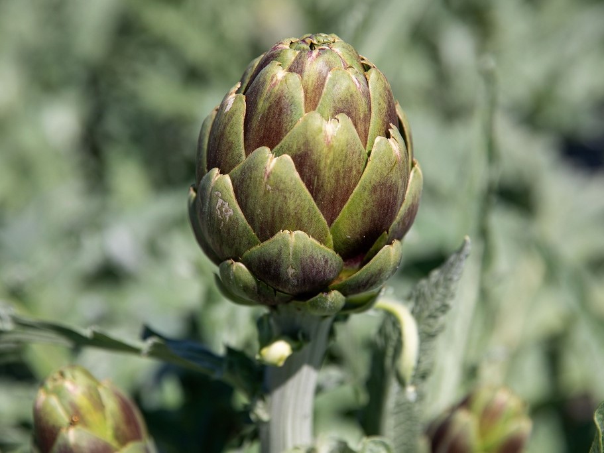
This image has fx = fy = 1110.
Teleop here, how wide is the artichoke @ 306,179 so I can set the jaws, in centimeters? About 9.8 cm
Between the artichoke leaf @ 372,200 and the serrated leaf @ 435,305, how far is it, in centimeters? About 8.7 cm
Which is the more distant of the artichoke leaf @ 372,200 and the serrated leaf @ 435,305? The serrated leaf
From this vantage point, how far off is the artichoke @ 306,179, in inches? About 15.8 in
